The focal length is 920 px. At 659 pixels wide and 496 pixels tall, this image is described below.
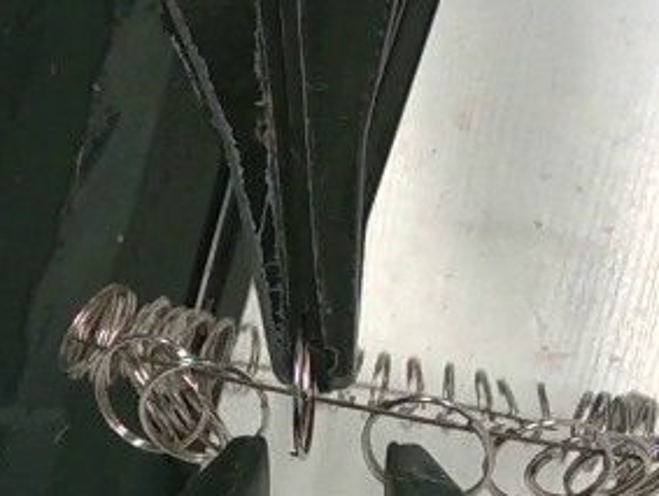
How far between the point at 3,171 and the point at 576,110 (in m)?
0.245

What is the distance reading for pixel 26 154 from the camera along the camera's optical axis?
0.408 m

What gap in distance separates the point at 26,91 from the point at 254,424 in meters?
0.178

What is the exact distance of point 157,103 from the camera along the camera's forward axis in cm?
40.1

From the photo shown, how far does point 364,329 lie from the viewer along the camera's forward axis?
0.371 meters

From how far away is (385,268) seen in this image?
1.225ft

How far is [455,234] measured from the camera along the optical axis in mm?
370

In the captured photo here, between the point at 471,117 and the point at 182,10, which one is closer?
the point at 182,10

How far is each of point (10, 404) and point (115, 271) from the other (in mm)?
73

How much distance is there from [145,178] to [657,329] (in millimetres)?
218

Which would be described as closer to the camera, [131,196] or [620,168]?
[620,168]

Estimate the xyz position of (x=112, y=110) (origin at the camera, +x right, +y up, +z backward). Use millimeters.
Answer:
(-93, 58, -404)

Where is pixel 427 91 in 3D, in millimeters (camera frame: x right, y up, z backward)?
(40, 63, -382)

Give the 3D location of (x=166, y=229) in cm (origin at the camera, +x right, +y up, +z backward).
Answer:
(-6.9, 0.7, -39.1)

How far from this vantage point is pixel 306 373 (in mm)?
139

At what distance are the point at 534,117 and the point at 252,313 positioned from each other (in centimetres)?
13.8

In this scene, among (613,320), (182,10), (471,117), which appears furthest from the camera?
(471,117)

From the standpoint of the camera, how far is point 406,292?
370 millimetres

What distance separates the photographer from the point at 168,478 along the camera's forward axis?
0.376 meters

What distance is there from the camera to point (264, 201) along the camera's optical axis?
0.128 m

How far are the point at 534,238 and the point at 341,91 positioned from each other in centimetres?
25.5

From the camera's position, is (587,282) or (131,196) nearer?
(587,282)

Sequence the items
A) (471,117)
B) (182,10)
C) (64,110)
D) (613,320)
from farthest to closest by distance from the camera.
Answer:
1. (64,110)
2. (471,117)
3. (613,320)
4. (182,10)
